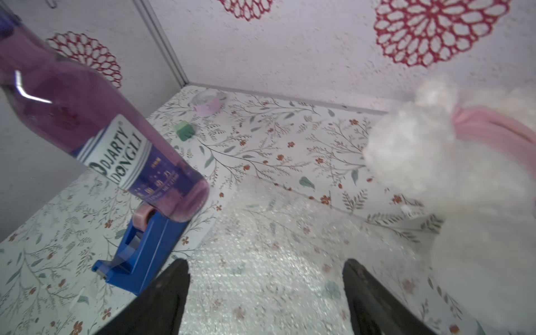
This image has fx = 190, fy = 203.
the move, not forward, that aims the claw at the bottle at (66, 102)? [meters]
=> Left 0.125 m; up 0.068 m.
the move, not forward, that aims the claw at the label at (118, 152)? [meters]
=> Left 0.109 m; up 0.034 m.
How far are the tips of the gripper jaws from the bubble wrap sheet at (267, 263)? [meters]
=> 0.207 m.
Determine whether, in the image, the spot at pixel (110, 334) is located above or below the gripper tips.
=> Below.
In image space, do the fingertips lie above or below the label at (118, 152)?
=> Below.
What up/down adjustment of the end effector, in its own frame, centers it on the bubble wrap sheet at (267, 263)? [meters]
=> Down 0.162 m.
